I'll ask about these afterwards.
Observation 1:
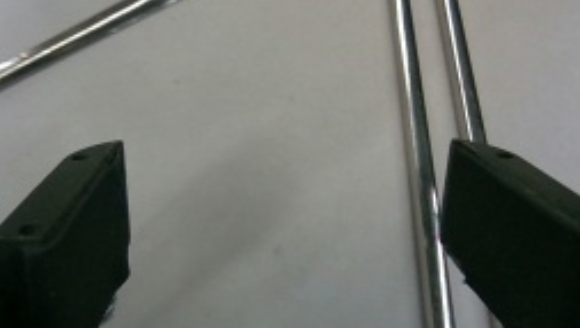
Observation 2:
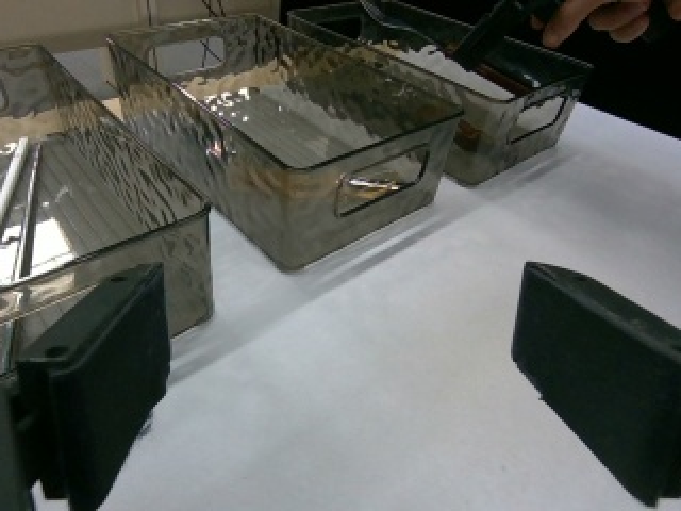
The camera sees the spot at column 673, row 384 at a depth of 0.065 metres.
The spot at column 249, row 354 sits 0.244 metres from the camera.
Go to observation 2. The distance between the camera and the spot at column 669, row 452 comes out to 0.068 metres.
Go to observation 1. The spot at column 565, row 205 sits 0.077 metres from the camera.
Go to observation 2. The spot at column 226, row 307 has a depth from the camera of 0.266 metres.
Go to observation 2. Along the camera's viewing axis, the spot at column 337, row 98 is 0.415 metres out.
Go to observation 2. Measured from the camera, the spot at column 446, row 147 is 0.332 metres away.
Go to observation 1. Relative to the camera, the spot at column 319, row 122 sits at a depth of 0.150 metres.
